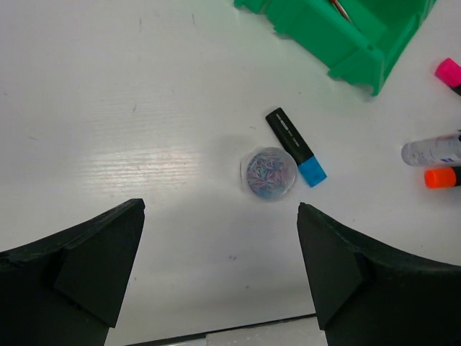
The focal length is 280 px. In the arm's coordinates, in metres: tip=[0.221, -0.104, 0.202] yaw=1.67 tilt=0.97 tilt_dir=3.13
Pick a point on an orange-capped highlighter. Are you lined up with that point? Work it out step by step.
Orange-capped highlighter: at (447, 176)
Going straight down, the gripper lands at: (199, 202)
Gap right in the image ≈ 0.322 m
Gap up in the image ≈ 0.035 m
Image right, in the arm's axes = (cos(yaw), sin(yaw)) = (cos(1.67), sin(1.67)) = (-0.099, 0.995)
Image up, in the arm's axes = (-sin(yaw), cos(yaw)) = (-0.995, -0.099)
Move = gap right × image right + gap up × image up = 0.322 × (-0.099, 0.995) + 0.035 × (-0.995, -0.099) = (-0.067, 0.317) m
Goal = tip + move = (0.221, -0.104) + (-0.067, 0.317) = (0.154, 0.213) m
Length of the move = √((-0.067)² + 0.317²) = 0.324 m
Lined up (within 0.02 m)? 0.324 ≥ 0.02, so no
